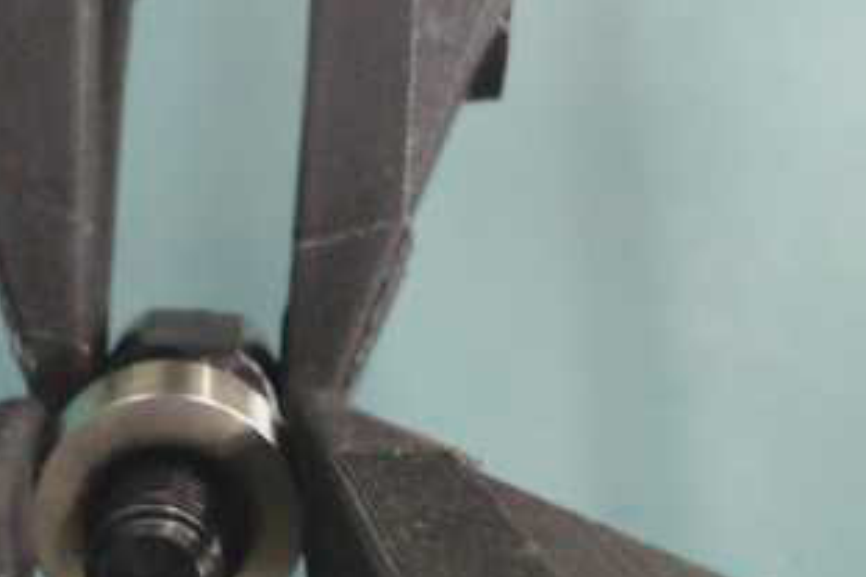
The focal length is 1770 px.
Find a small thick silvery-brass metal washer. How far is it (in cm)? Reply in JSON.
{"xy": [192, 414], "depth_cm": 14.6}
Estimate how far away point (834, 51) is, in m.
0.376
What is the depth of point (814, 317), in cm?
33.7
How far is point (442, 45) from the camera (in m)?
0.155
